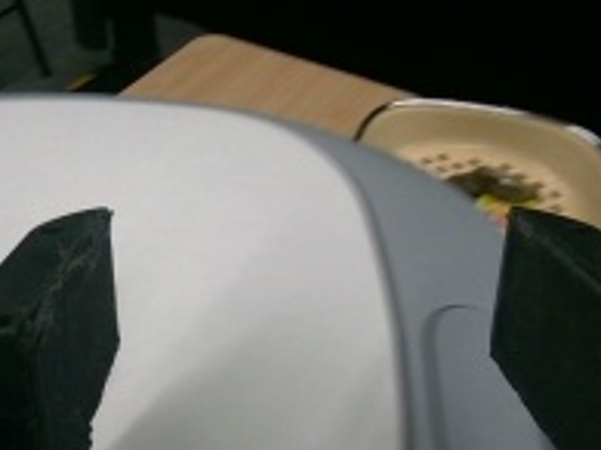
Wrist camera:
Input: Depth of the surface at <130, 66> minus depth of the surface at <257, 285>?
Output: The depth of the surface at <130, 66> minus the depth of the surface at <257, 285> comes out to 160.0 cm.
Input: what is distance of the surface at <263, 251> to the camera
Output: The scene depth at the surface at <263, 251> is 14.3 cm.
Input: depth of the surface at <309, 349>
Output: Relative to the camera, the surface at <309, 349> sits at a depth of 12.6 cm.
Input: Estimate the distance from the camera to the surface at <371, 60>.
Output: The surface at <371, 60> sits 100.0 cm from the camera.
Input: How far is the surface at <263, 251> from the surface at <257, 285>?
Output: A string stretched from the surface at <263, 251> to the surface at <257, 285> would measure 0.9 cm.
